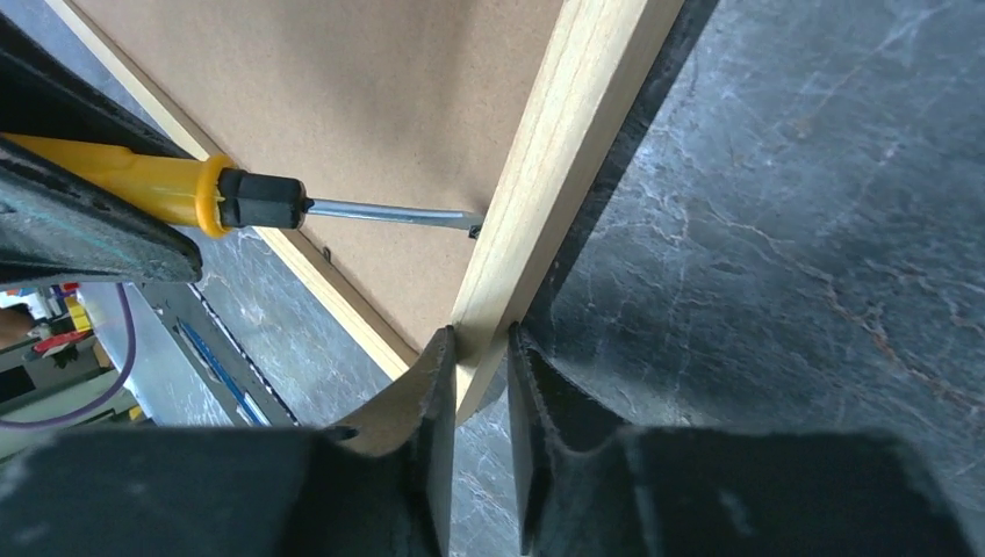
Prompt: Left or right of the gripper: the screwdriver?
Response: left

